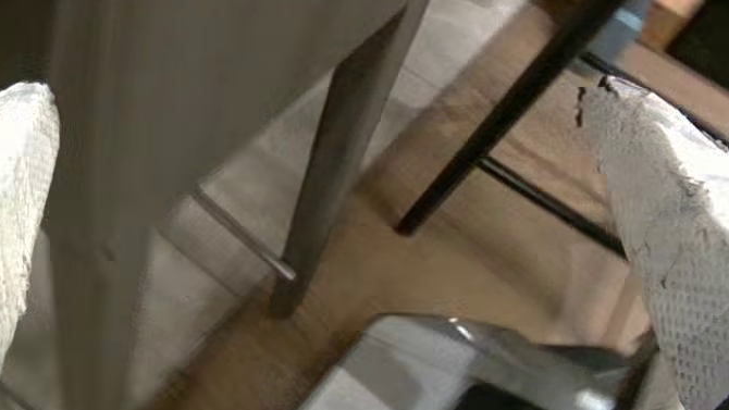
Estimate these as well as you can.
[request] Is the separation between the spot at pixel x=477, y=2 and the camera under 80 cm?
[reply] No.
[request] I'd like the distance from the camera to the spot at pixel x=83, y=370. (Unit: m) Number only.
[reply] 0.40
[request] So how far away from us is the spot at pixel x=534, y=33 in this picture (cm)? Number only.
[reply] 161
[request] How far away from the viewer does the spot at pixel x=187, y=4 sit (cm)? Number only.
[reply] 24
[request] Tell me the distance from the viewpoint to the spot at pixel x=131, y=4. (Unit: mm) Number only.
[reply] 211
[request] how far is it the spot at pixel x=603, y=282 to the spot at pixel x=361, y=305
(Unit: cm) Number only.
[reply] 43
